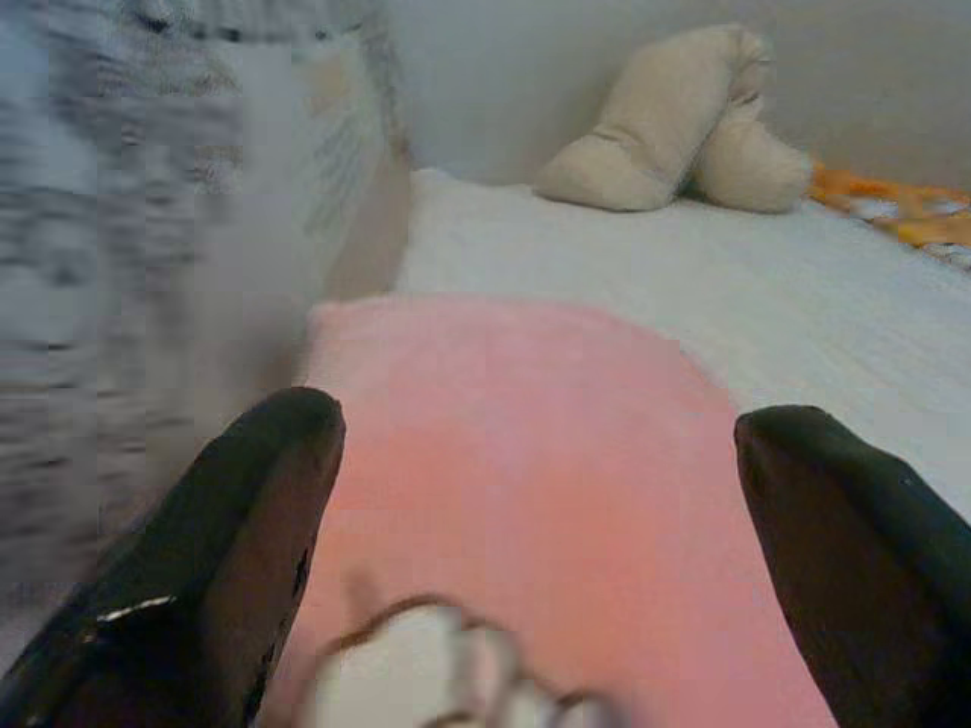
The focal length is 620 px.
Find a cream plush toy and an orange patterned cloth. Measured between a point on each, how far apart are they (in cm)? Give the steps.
Cream plush toy: pixel (678, 125), depth ≈ 98.3 cm
Orange patterned cloth: pixel (929, 219), depth ≈ 100.7 cm
Difference in the image plane ≈ 44.4 cm
Depth difference = 100.7 - 98.3 = 2.4 cm
Total distance = √(difference in the image plane² + depth difference²) = √(44.4² + 2.4²) = 44.5 cm
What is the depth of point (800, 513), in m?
0.083
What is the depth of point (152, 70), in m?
0.244
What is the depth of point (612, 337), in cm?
32.7
